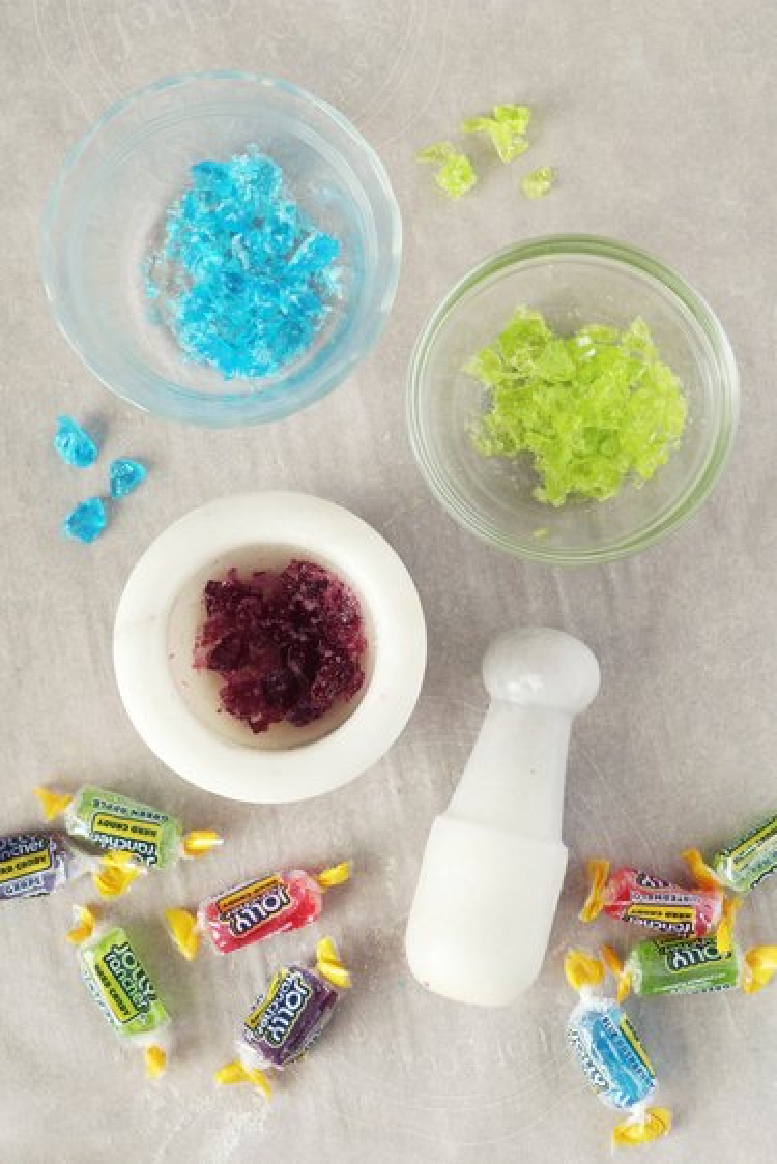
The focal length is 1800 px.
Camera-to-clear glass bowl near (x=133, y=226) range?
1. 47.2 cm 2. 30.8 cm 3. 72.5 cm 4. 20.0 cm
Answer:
1
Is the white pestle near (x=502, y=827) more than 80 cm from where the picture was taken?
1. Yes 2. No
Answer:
2
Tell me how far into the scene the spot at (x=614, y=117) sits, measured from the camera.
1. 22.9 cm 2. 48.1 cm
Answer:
2
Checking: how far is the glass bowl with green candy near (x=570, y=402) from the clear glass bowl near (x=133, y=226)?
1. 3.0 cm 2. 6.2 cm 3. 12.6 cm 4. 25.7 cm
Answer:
3
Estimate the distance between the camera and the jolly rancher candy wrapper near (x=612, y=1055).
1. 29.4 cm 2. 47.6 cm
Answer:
2
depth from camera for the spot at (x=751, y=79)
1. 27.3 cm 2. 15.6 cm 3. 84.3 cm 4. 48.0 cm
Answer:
4
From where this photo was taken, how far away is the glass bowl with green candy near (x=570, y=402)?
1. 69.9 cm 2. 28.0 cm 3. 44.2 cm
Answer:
3
